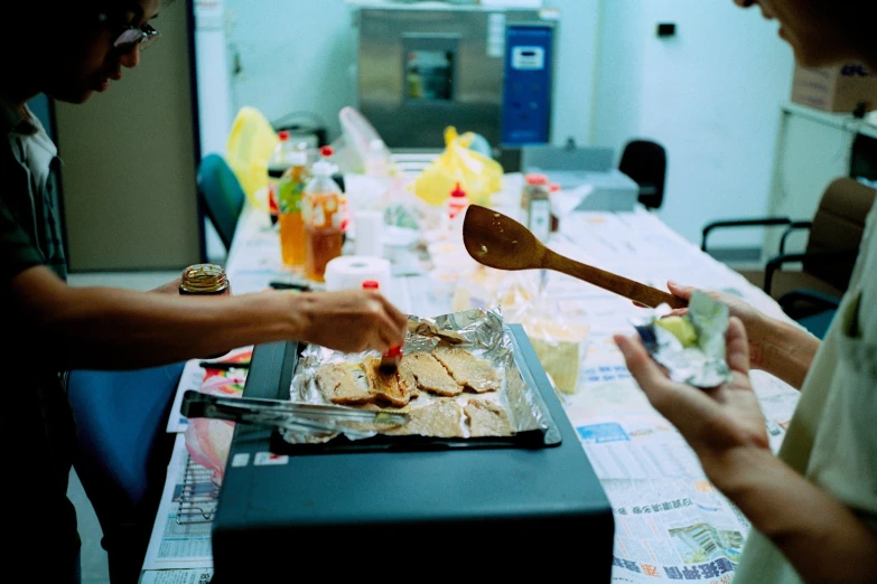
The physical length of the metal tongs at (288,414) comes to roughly 0.24 metres.
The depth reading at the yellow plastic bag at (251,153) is 2.92 metres.
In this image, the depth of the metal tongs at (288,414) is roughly 1.27 metres.
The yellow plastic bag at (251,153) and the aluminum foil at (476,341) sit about 1.54 metres from each other.
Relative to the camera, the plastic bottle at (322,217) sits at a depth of 2.25 metres.
